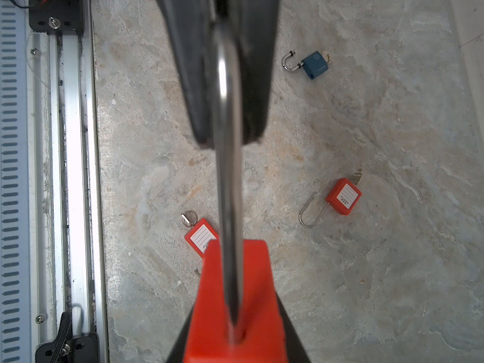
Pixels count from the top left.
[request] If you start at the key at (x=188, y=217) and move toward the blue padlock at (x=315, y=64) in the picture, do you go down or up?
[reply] Up.
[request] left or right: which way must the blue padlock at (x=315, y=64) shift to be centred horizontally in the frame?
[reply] Left.
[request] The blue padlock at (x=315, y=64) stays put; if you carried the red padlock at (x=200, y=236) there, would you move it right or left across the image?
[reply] Right.
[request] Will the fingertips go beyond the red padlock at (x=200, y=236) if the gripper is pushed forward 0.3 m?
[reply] Yep.
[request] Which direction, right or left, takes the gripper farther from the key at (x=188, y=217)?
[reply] Right.
